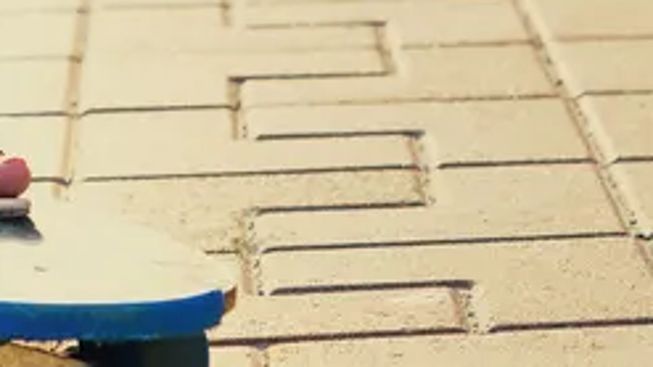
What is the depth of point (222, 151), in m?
3.010
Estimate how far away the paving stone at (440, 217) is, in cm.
274.4
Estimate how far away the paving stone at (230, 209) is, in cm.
283.4
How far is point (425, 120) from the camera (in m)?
3.062
